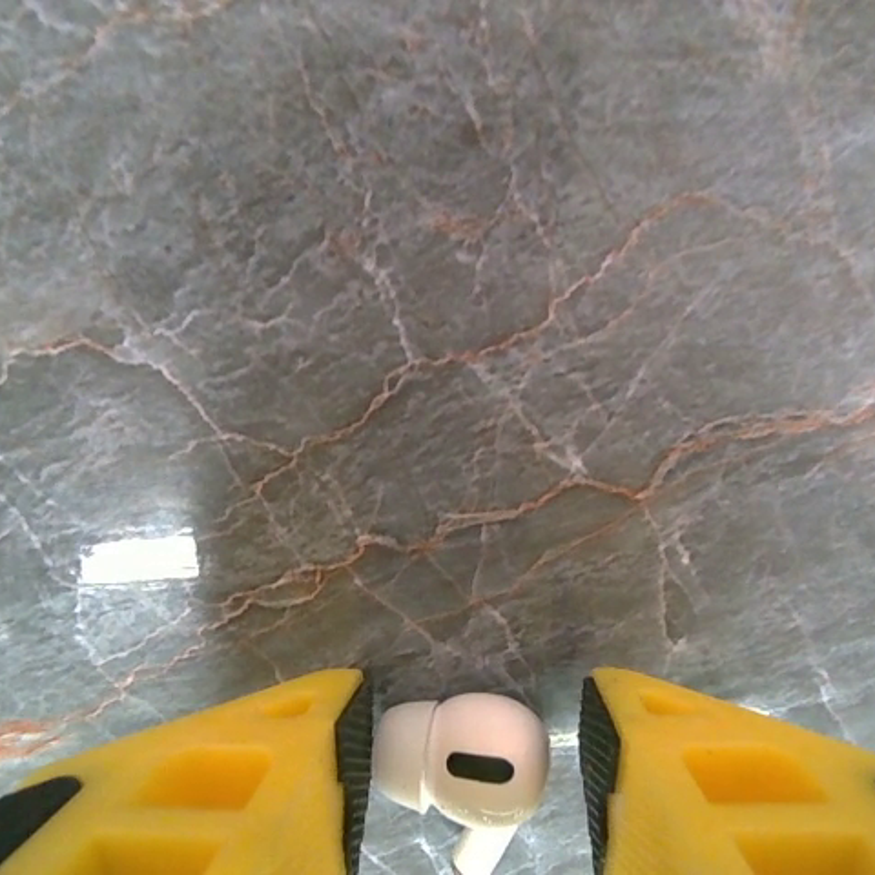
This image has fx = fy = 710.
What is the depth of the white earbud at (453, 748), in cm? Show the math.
Real size ≈ 1.9 cm
Opposite edges: (411, 704), (523, 821)
Size in pixels = √((523 − 411)² + (821 − 704)²) = 162 px
Depth = focal length × real size ÷ size in pixels = 710 × 1.9 ÷ 162 = 8.3 cm
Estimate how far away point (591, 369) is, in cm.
7.8
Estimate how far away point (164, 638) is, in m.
0.088
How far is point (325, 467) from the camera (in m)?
0.081
